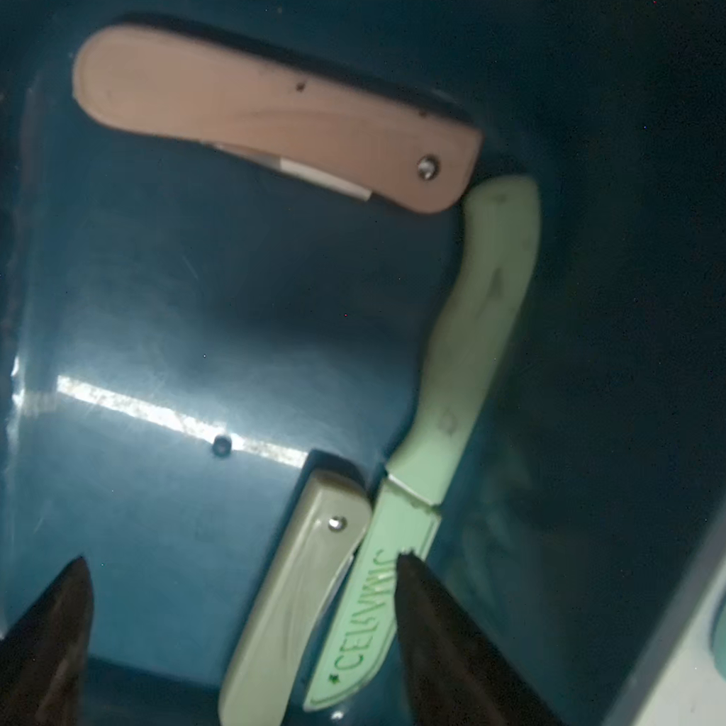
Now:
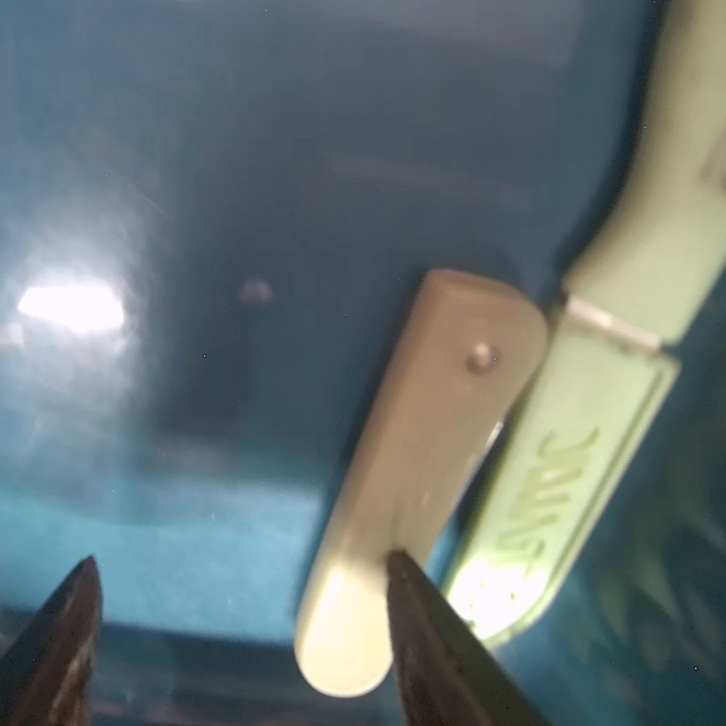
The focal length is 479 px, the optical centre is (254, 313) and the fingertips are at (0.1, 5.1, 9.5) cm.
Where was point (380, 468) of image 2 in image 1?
[282, 581]
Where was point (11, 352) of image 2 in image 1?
[70, 455]
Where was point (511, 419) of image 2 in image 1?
[356, 551]
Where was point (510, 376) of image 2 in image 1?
[354, 532]
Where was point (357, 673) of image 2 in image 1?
out of view
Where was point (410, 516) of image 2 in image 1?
[297, 614]
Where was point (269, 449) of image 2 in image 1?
[218, 541]
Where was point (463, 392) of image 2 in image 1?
[328, 541]
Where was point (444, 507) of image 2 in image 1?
[316, 609]
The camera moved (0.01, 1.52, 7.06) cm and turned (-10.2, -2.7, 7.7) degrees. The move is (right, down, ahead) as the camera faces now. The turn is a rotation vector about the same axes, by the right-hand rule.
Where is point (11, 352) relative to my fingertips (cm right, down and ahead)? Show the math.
Match in image 1: (70, 455)
Lens distortion: small
With the camera's turn undone = (70, 455) rotated by (10.2, 2.7, -7.7) degrees = (116, 385)
Shift in x = 116 − 11 = 105 px
Pixels from centre = 116 − 254 = -138 px
Depth = (focal length × move right − pixels from centre × move ahead) ÷ shift = (479 × 0.01 − (-138) × 7.06) ÷ 105 = (4.79 − (-974.28)) ÷ 105 = 979.07 ÷ 105 = 9.3 cm
Right of the camera = (x − centre x) × depth ÷ focal length = (11 − 254) × 9.3 ÷ 479 = -4.7 cm
Down from the camera = (y − centre y) × depth ÷ focal length = (352 − 313) × 9.3 ÷ 479 = 0.8 cm
Offset = (right, down, depth) − fingertips = (-4.7, 0.8, 9.3) − (0.1, 5.1, 9.5) = (-4.8, -4.3, -0.2) cm
Would the fingertips close on that exact spot? no
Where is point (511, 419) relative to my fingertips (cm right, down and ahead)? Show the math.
Match in image 1: (356, 551)
Lens distortion: small
With the camera's turn undone = (356, 551) rotated by (10.2, 2.7, -7.7) degrees = (396, 439)
Shift in x = 396 − 511 = -115 px
Pixels from centre = 396 − 254 = 142 px
Depth = (focal length × move right − pixels from centre × move ahead) ÷ shift = (479 × 0.01 − 142 × 7.06) ÷ (-115) = (4.79 − 1002.52) ÷ (-115) = -997.73 ÷ (-115) = 8.7 cm
Right of the camera = (x − centre x) × depth ÷ focal length = (511 − 254) × 8.7 ÷ 479 = 4.7 cm
Down from the camera = (y − centre y) × depth ÷ focal length = (419 − 313) × 8.7 ÷ 479 = 1.9 cm
Offset = (right, down, depth) − fingertips = (4.7, 1.9, 8.7) − (0.1, 5.1, 9.5) = (4.6, -3.2, -0.8) cm
Would the fingertips close on that exact spot? no
